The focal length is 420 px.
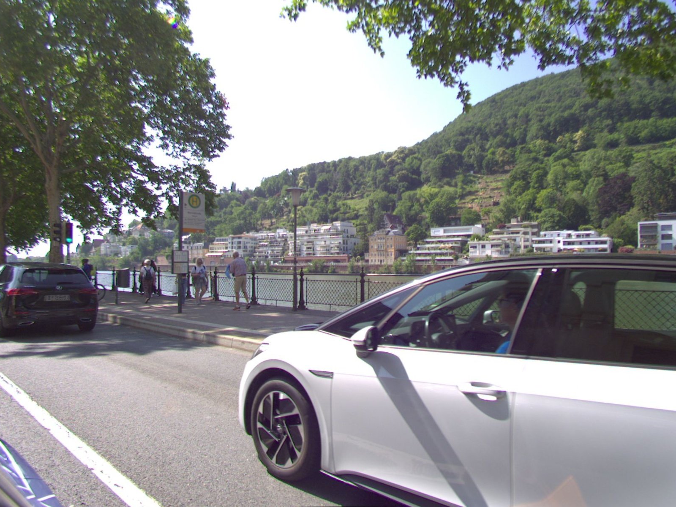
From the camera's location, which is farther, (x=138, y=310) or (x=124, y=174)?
(x=124, y=174)

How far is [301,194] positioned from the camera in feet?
42.8

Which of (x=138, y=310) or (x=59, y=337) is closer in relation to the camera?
(x=59, y=337)

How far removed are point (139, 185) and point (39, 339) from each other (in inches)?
593

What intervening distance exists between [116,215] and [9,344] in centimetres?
1838

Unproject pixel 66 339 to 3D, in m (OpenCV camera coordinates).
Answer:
(-5.80, 1.78, 9.18)

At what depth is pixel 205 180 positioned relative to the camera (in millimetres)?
23837

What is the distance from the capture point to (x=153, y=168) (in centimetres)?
2536

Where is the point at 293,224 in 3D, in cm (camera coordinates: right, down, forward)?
(-130, -87, 1281)

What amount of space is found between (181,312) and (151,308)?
2023 mm

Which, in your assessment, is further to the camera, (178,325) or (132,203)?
(132,203)

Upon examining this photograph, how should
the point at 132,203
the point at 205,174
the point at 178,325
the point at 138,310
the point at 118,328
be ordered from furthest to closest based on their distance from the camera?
the point at 205,174 > the point at 132,203 > the point at 138,310 > the point at 118,328 > the point at 178,325

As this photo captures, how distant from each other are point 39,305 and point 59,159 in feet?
48.5

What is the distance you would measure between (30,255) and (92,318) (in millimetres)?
45274

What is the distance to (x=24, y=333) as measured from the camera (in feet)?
26.8

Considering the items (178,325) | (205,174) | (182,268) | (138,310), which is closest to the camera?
(178,325)

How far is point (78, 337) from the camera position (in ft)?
31.3

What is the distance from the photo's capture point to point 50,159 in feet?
69.2

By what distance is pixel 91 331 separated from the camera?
943 centimetres

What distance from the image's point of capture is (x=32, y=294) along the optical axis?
8211mm

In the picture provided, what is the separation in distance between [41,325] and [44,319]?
0.12 m

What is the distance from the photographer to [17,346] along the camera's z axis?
8179 millimetres

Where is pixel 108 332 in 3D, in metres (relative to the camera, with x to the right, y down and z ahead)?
(-5.77, 1.93, 10.78)
